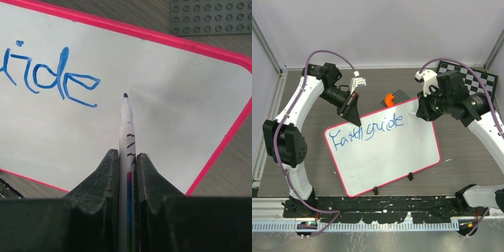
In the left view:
(1) Next, the distance between the white marker seen at 126,130 and the grey studded plate seen at 212,11. Use centimetres.
Solution: 30.6
(2) So how far away from us is the grey studded plate seen at 212,11 in this picture in centimetres?
Solution: 36.4
(3) what depth is the white marker seen at 126,130 at
Use centimetres.
Solution: 15.3
(4) What's the depth of pixel 150,39 in this frame in centimetres?
Solution: 15.6
(5) Can you tell how far pixel 231,19 is from the camera in centimetres?
Solution: 36.0
